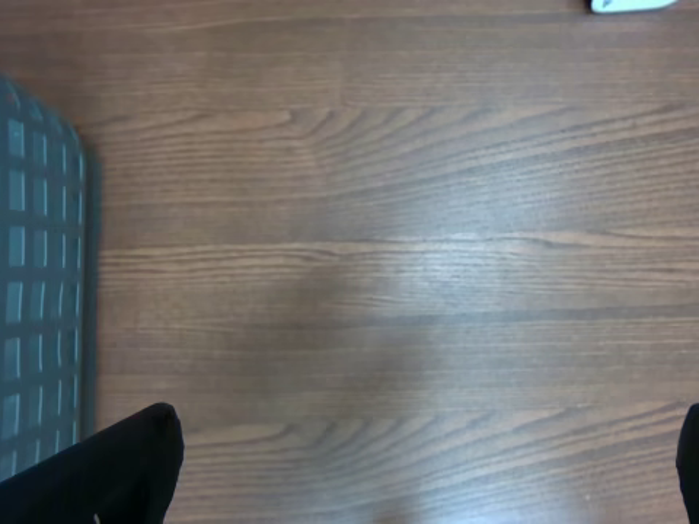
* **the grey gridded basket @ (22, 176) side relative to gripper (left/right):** left
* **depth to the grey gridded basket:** 32.3 cm
